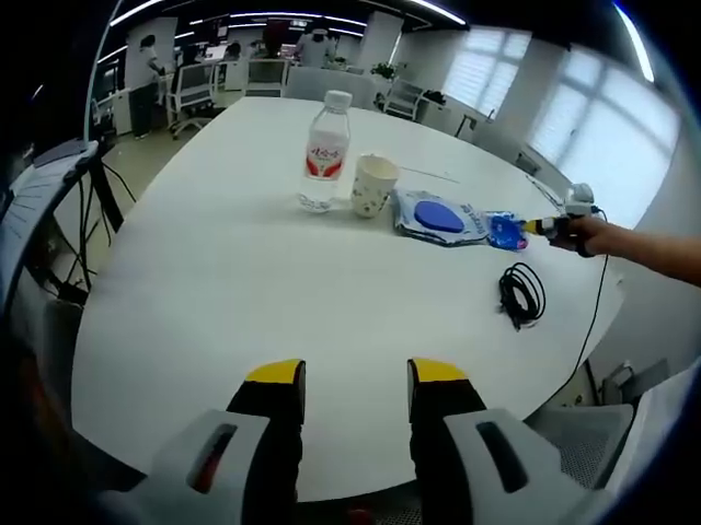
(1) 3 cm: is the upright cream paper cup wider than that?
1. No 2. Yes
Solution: 2.
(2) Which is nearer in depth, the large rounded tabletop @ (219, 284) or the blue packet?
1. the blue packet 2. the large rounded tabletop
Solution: 2.
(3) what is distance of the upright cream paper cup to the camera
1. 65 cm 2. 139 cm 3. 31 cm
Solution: 3.
